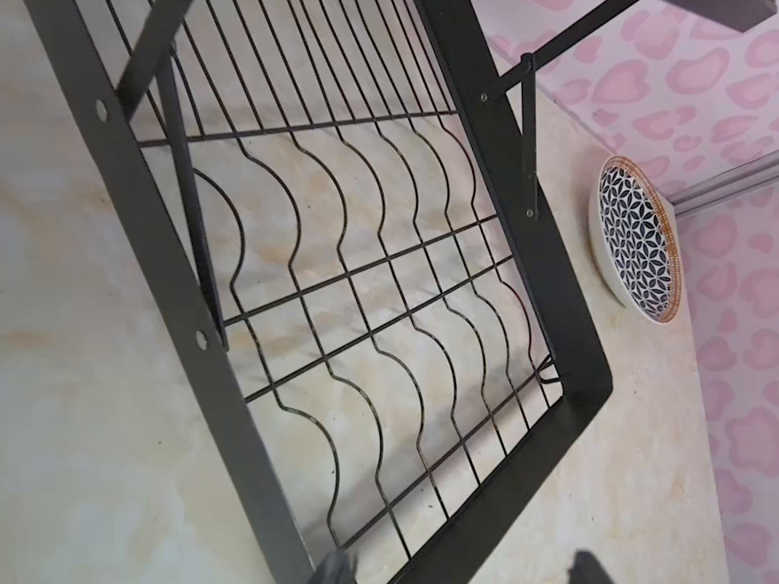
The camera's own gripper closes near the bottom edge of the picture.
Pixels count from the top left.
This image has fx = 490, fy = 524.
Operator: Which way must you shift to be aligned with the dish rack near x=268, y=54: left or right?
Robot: Left.
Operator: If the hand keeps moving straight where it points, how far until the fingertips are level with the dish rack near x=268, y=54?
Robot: 27.2 cm.
